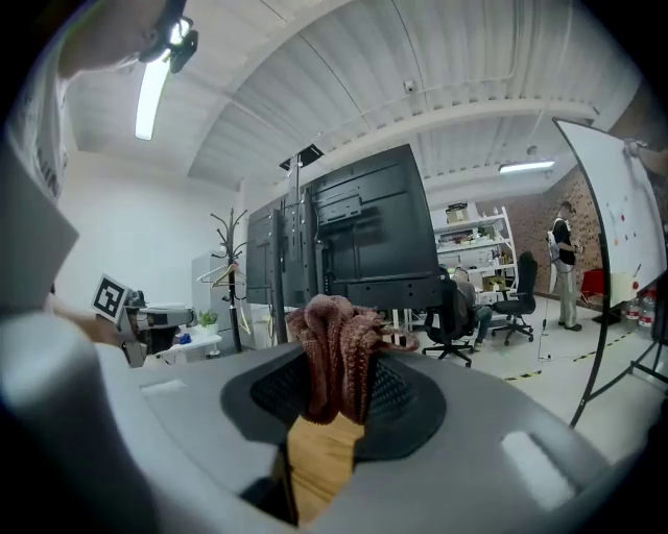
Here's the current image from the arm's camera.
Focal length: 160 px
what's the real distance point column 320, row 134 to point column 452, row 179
~2.49 m
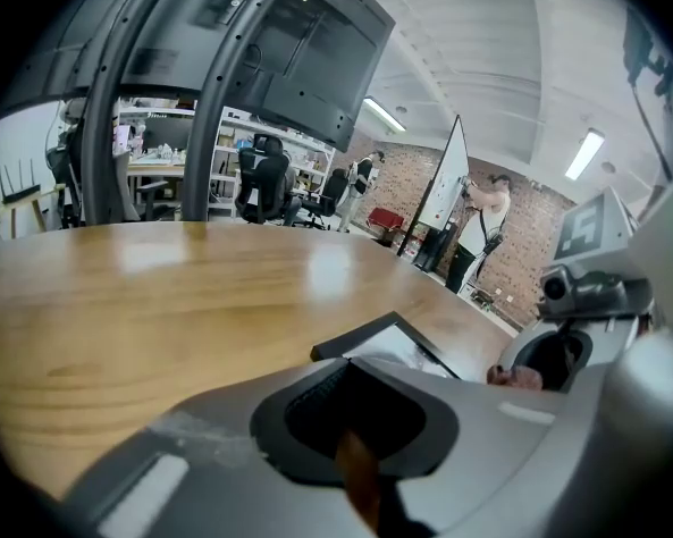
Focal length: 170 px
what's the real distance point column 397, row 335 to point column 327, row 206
~2.81 m
